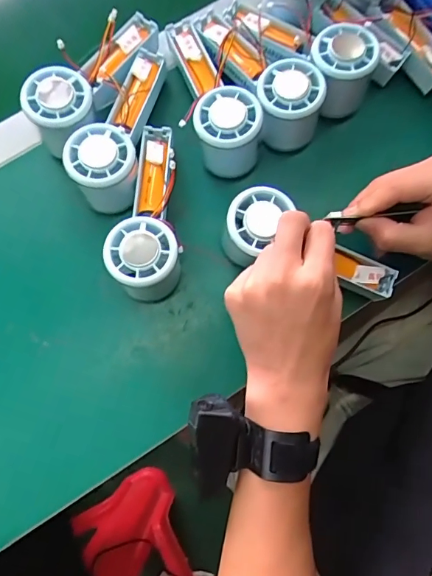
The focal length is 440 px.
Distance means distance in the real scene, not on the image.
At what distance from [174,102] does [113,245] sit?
192 mm

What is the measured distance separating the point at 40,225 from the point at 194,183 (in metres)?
0.15

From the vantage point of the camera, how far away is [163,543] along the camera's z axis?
87.2cm

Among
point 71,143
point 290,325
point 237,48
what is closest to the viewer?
point 290,325

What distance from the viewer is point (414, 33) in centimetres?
41.2

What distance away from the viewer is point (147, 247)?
1.137 feet

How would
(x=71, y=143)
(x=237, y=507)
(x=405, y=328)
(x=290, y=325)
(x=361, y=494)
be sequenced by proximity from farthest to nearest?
(x=405, y=328) → (x=361, y=494) → (x=71, y=143) → (x=237, y=507) → (x=290, y=325)

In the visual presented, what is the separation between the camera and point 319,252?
299 mm

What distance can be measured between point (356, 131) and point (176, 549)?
83.4cm

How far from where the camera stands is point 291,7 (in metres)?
0.41

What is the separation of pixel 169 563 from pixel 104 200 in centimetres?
75.1

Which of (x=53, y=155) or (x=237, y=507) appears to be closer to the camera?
(x=237, y=507)

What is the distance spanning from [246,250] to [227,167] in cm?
9.4

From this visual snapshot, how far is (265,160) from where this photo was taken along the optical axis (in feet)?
1.37

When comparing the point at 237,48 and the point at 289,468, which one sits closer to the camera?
the point at 289,468

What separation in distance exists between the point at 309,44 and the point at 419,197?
7.58 inches

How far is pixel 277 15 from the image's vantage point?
41.0 cm

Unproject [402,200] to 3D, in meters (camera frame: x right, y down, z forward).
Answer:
(0.141, -0.066, 0.335)

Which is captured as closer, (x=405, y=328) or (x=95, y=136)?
(x=95, y=136)

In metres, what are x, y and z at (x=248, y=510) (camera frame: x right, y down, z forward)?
(0.023, 0.162, 0.322)

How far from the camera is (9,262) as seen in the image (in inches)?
16.29

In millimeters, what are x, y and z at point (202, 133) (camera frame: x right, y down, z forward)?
(-11, -129, 369)

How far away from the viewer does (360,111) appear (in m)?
0.43
